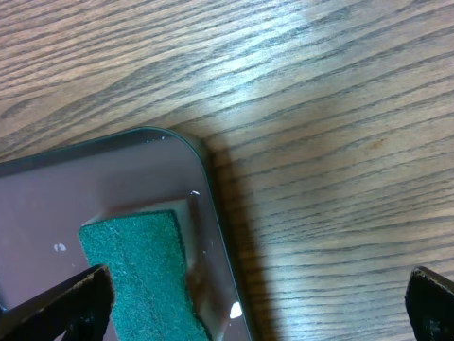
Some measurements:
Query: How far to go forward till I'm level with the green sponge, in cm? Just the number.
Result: 5.7
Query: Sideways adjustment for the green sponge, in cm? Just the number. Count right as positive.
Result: -6.6
